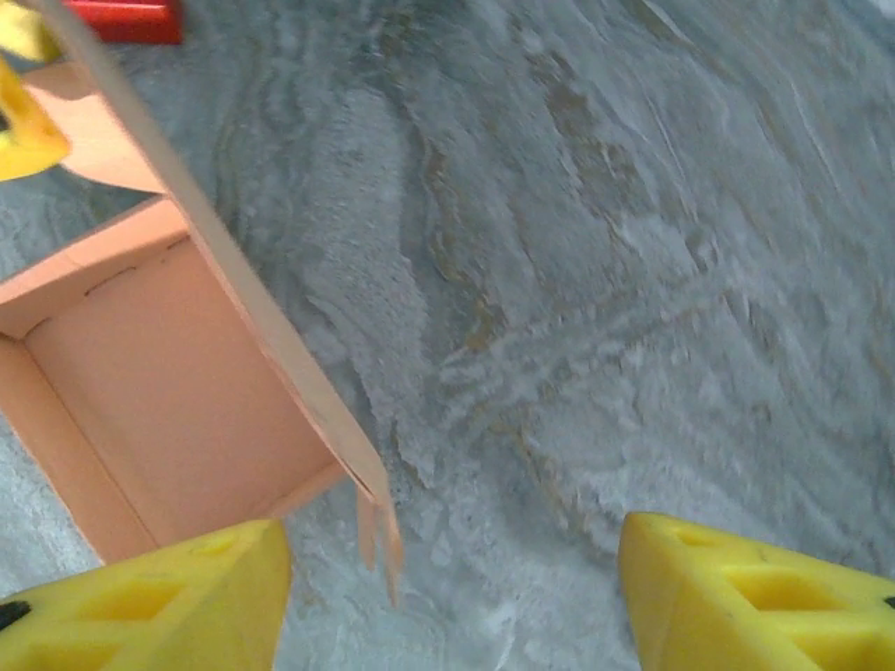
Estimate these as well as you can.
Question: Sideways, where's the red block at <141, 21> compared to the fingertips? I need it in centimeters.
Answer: Estimate: 16 cm left.

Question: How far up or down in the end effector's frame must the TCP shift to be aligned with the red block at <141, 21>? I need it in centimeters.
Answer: Go 10 cm up.

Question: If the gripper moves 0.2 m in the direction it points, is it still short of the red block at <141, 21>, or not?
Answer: yes

